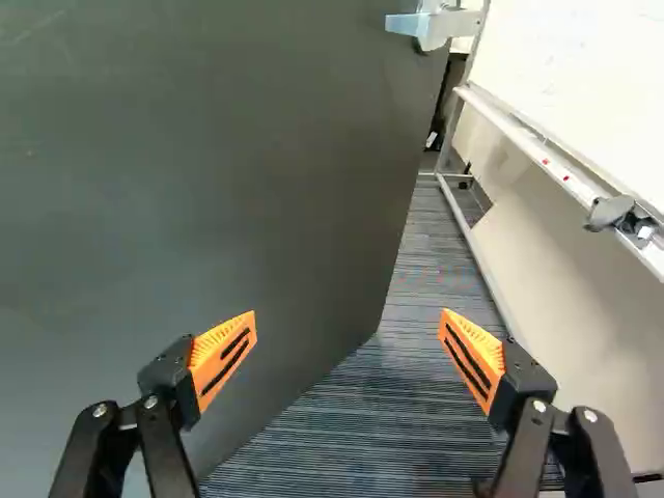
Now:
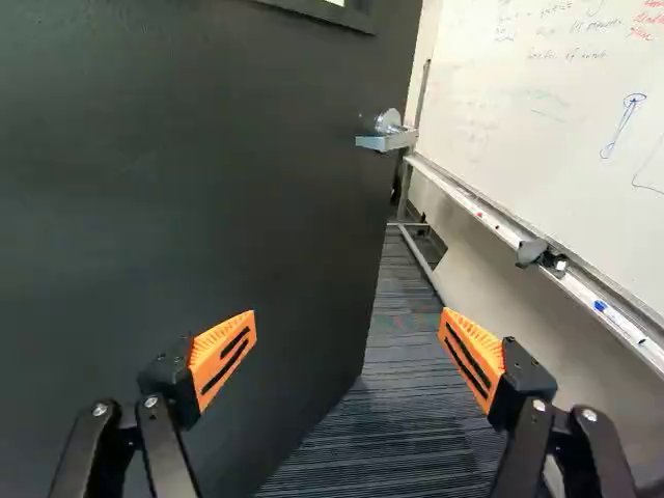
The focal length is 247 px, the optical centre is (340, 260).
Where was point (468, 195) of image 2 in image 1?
[533, 137]
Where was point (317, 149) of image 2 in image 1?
[330, 36]
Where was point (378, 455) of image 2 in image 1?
[386, 410]
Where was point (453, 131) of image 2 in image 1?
[525, 49]
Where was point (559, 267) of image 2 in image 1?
[643, 233]
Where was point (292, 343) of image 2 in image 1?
[299, 296]
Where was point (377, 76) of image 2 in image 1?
out of view
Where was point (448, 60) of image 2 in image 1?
out of view
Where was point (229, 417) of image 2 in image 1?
hidden
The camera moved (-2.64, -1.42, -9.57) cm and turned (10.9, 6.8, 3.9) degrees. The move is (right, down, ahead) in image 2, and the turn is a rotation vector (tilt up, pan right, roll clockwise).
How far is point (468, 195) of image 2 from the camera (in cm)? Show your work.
In image 1: (533, 137)
Lens distortion: small
Without the rotation = (533, 137) rotated by (-10.9, -6.8, -3.9) degrees = (472, 188)
Shift in y = 188 - 195 = -7 px, too small to triangulate
Depth ~ 116.2 cm
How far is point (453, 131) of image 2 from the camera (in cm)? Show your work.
In image 1: (525, 49)
Lens distortion: too large to triangulate
Depth ~ 128.9 cm
